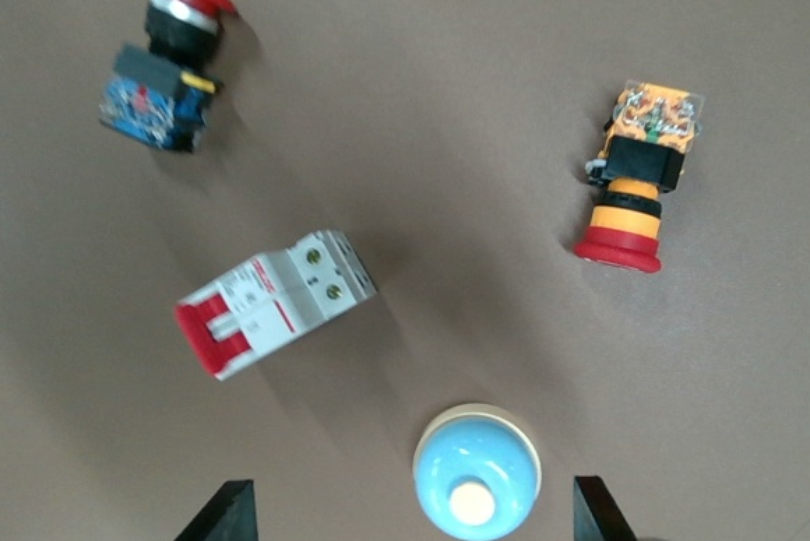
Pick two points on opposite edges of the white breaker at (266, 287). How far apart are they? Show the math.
True size ≈ 3.6 cm
Endpoints: (251, 259), (295, 339)
Apparent size = √((295 - 251)² + (339 - 259)²) = 91 px
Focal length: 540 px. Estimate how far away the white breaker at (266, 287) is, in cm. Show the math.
Depth = focal length × true size / apparent size = 540 × 3.6 / 91 = 21.4 cm
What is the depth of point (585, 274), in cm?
26.1
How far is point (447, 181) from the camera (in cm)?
26.3
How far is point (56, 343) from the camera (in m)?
0.302
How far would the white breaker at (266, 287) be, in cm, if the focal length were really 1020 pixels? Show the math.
Depth = focal length × true size / apparent size = 1020 × 3.6 / 91 = 40.4 cm
